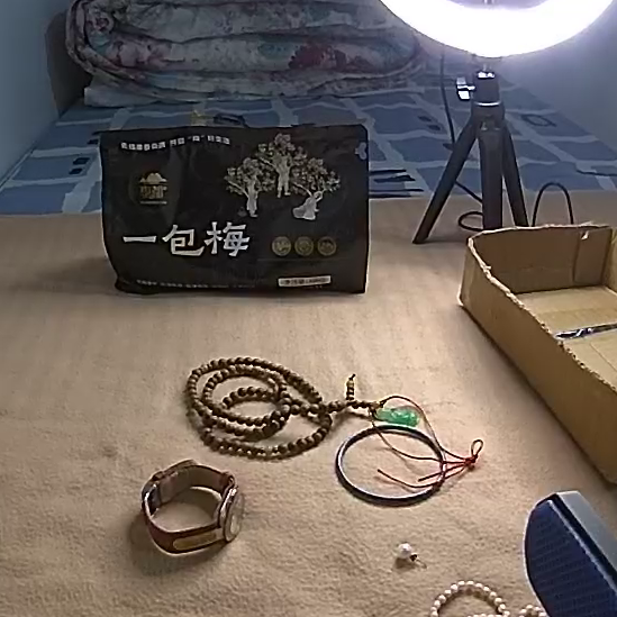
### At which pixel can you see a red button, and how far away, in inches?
I can't tell, because I don't see any red button.

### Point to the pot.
I can't tell, because I don't see any pot.

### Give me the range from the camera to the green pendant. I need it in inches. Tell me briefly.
The range from the camera to the green pendant is 18.3 inches.

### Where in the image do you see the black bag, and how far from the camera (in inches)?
(x=237, y=211), 24.0 inches

